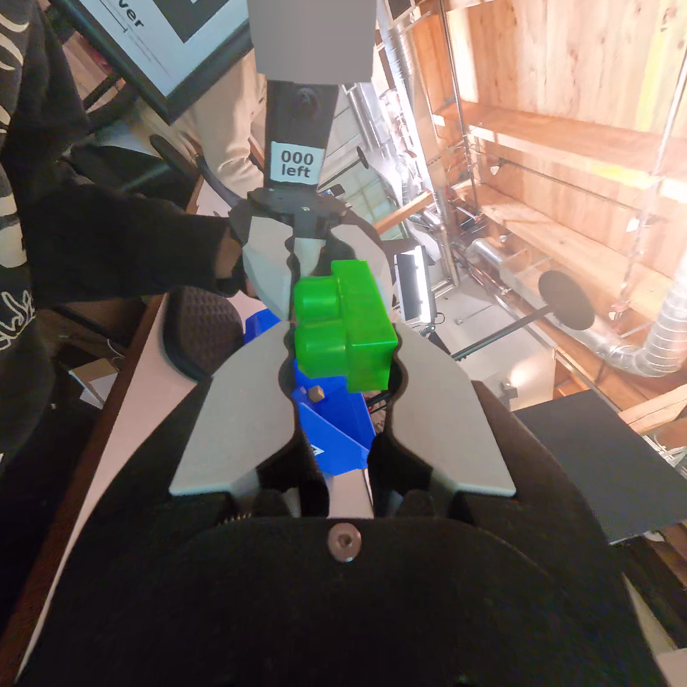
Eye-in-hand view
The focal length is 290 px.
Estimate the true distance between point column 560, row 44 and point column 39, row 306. The distance is about 4182 millimeters.
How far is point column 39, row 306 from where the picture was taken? About 275 millimeters from the camera.
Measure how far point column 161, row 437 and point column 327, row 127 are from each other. Close to 219 millimeters.
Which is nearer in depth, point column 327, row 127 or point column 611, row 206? The nearer one is point column 327, row 127.
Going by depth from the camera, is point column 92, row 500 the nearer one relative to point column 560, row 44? yep
